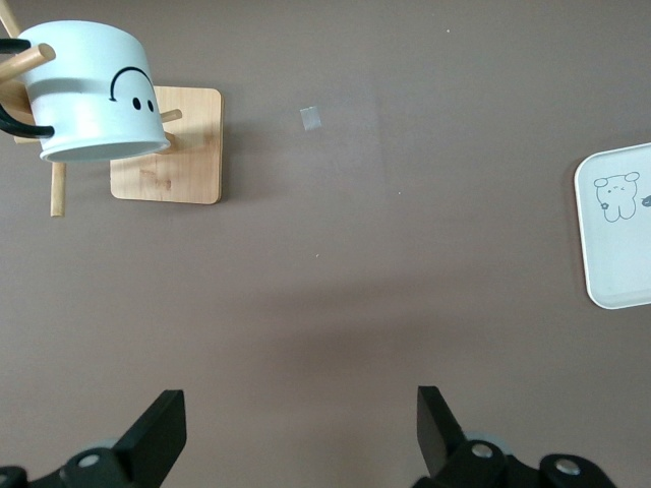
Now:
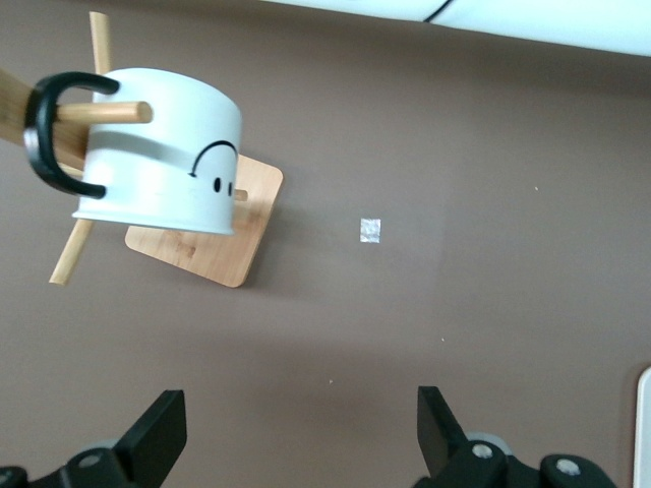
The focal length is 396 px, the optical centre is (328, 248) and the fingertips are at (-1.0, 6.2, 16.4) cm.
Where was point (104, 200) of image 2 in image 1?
[55, 136]
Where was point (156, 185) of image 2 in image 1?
[87, 114]
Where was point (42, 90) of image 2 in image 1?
out of view
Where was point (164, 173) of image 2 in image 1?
[90, 103]
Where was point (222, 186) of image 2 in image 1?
[142, 103]
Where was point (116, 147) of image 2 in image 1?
[47, 93]
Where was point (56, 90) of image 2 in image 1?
out of view
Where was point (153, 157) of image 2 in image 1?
[76, 92]
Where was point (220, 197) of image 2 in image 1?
[143, 113]
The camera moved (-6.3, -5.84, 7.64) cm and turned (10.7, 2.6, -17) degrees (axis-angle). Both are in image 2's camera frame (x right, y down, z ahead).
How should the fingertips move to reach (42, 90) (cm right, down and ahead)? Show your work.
In image 1: out of view, so can't triangulate
Estimated depth ≈ 18.5 cm
Right of the camera ≈ -13.6 cm
Down from the camera ≈ -7.5 cm
From the fingertips = (right, down, depth) - fingertips = (-13.6, -7.5, 18.5) - (-1.0, 6.2, 16.4) = (-12.6, -13.7, 2.1) cm
Would closing now pinch that exact spot? no
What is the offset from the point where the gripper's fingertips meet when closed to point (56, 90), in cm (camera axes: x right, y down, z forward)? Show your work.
In image 1: out of view, so can't triangulate
Estimated depth ≈ 18.7 cm
Right of the camera ≈ -13.0 cm
Down from the camera ≈ -7.5 cm
From the fingertips = (right, down, depth) - fingertips = (-13.0, -7.5, 18.7) - (-1.0, 6.2, 16.4) = (-12.0, -13.7, 2.3) cm
Would closing now pinch that exact spot? no
